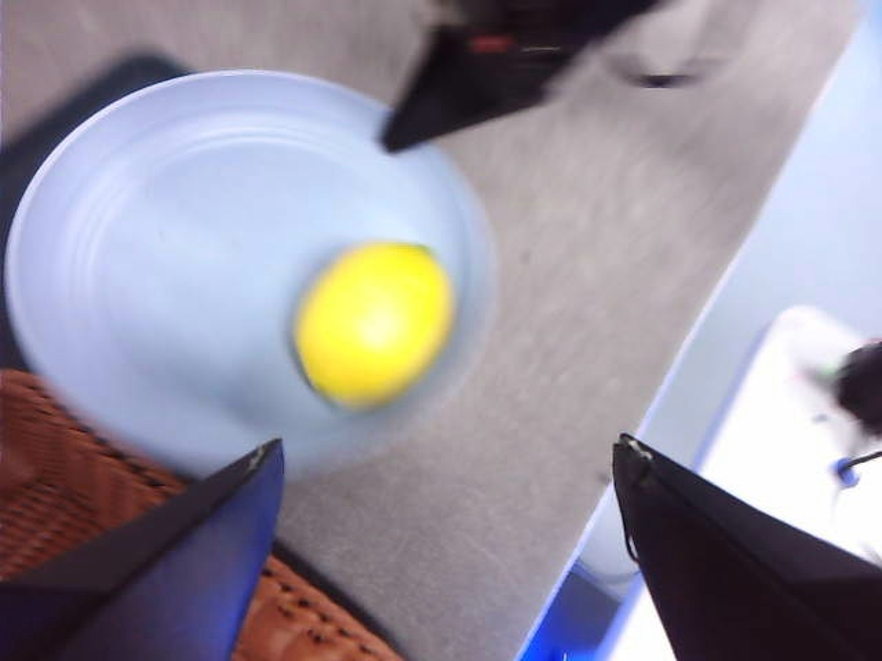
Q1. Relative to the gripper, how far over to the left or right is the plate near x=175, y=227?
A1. From here, 12.3 centimetres to the left.

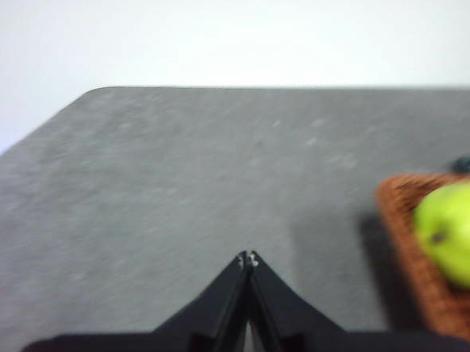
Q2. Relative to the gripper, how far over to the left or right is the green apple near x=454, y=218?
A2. From here, 13.5 centimetres to the right.

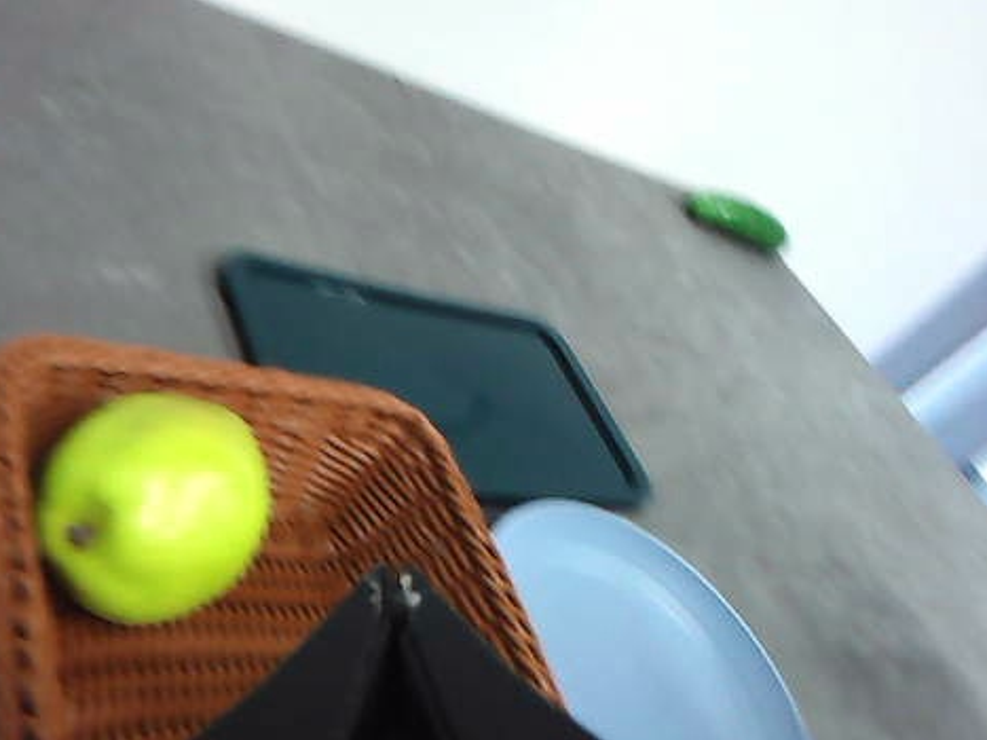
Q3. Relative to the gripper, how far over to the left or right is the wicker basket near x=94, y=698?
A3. From here, 9.4 centimetres to the left.

